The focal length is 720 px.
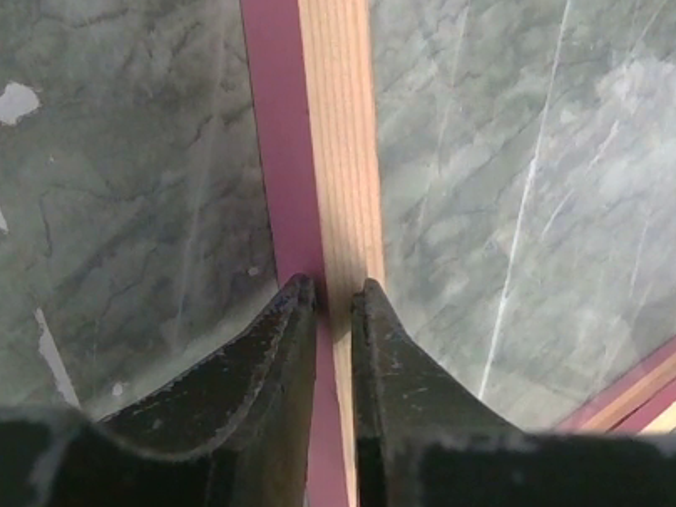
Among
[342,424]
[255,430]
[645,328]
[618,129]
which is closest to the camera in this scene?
[255,430]

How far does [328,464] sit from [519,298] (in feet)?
0.28

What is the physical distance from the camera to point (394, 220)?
0.589ft

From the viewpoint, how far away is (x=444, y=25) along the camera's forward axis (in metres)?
0.17

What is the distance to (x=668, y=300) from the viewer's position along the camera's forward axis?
0.29 meters

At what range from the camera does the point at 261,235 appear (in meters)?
0.16

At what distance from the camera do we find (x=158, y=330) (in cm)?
14.9

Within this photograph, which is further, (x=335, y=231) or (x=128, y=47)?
(x=335, y=231)

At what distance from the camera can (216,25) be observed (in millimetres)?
133

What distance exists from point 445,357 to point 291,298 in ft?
0.32

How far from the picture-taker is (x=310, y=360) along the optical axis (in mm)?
132

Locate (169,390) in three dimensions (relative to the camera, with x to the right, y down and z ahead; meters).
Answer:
(-0.020, 0.016, 0.089)

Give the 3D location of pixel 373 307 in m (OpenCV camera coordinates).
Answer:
(0.006, 0.009, 0.123)

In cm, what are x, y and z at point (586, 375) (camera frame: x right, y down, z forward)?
(9.3, 4.5, 27.0)

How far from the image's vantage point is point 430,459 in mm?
34

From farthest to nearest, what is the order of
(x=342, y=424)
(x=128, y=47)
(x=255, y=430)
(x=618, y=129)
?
(x=618, y=129) → (x=342, y=424) → (x=128, y=47) → (x=255, y=430)

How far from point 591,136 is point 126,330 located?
0.493 ft

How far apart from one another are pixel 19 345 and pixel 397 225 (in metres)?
0.09

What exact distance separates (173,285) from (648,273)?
197 mm

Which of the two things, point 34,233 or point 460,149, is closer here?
point 34,233

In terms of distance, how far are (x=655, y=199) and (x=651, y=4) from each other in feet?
0.24

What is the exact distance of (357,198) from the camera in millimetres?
145
